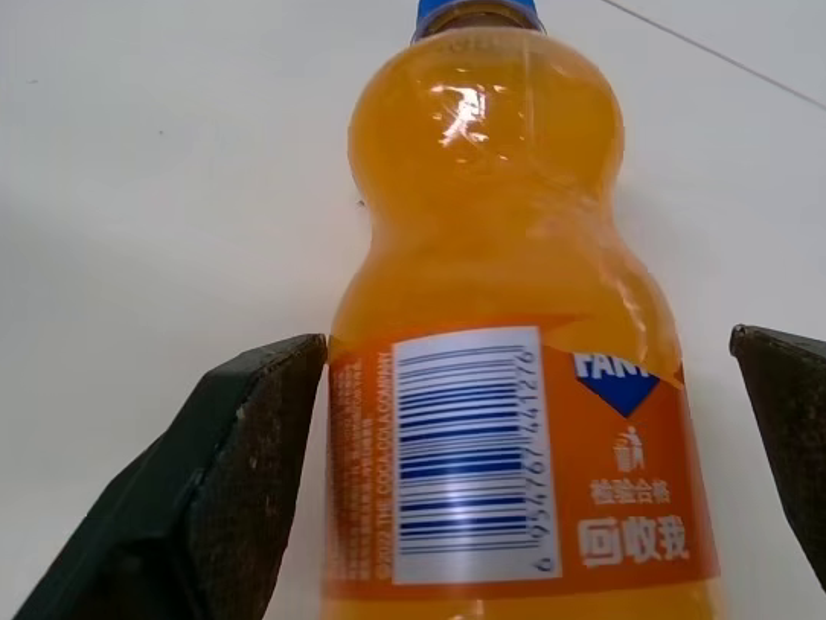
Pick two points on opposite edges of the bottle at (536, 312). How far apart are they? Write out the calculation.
True size ≈ 5.3 cm
Edge pixels: (337, 312), (669, 312)
Size in the image = 669 - 337 = 332 px
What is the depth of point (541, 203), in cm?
10.0
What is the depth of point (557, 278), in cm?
8.9
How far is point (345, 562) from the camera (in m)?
0.08
